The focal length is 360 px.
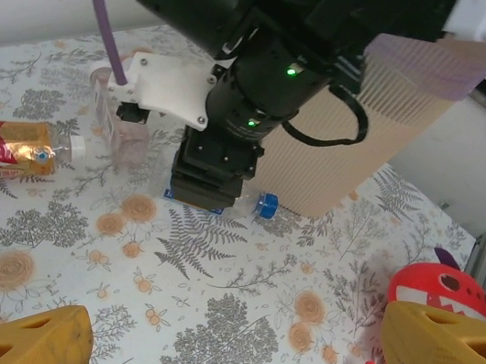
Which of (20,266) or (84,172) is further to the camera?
(84,172)

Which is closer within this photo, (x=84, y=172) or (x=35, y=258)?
(x=35, y=258)

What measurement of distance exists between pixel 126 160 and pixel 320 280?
29.2 cm

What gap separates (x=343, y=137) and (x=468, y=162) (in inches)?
19.80

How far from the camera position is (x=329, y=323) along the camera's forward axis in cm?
43.2

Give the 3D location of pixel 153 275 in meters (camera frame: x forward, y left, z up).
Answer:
(0.384, 0.096, -0.101)

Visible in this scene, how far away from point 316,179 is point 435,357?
383 mm

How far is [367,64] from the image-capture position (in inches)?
13.06

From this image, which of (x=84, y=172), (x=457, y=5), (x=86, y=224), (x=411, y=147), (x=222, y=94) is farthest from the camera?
(x=411, y=147)

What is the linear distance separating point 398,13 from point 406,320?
14.6 cm

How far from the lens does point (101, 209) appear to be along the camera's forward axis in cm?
41.0

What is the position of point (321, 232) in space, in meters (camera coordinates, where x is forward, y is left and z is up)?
(0.523, -0.112, -0.073)

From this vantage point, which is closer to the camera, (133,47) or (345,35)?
(345,35)

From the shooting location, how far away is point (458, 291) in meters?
0.416

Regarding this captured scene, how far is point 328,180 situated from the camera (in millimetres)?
448

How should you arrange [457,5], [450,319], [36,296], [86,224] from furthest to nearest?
[86,224] > [36,296] > [457,5] > [450,319]

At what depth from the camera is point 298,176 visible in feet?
1.480

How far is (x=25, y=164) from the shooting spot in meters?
0.366

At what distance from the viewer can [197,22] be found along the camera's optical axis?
20.7 cm

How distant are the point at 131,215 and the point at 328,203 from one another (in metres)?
0.255

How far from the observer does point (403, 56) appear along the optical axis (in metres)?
0.314

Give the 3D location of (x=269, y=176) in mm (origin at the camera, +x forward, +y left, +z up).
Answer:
(469, -33, 7)

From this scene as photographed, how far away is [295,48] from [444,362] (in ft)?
0.585
